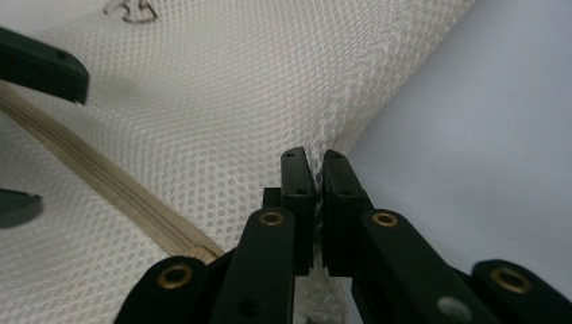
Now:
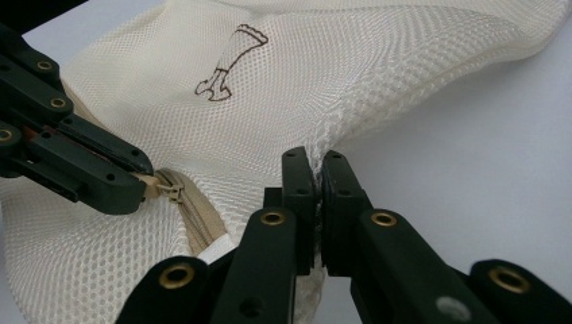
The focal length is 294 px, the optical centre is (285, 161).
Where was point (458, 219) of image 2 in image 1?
[428, 150]
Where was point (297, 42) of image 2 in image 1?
out of view
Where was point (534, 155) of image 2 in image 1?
[513, 71]
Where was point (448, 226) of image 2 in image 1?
[417, 158]
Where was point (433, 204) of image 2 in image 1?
[400, 134]
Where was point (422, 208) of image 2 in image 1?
[388, 140]
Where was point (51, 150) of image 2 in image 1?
out of view
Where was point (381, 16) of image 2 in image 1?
out of view
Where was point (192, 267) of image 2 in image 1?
on the gripper
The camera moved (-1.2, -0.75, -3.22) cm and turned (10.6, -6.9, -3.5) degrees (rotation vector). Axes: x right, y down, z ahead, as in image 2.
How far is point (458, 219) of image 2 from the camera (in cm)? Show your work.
In image 1: (428, 150)
Lens distortion: small
With the camera's turn undone = (428, 150) rotated by (-10.6, 6.9, 3.5) degrees = (476, 217)
Parallax in x = 476 - 458 = 18 px
Pixels from centre = 476 - 285 = 191 px
Depth = (focal length * move right - pixels from centre * move ahead) / parallax = (294 * (-1.2) - 191 * (-3.22)) / 18 = (-352.8 - (-615.02)) / 18 = 262.22 / 18 = 14.6 cm
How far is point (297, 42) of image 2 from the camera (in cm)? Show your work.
In image 1: out of view, so can't triangulate
Depth ≈ 22.1 cm
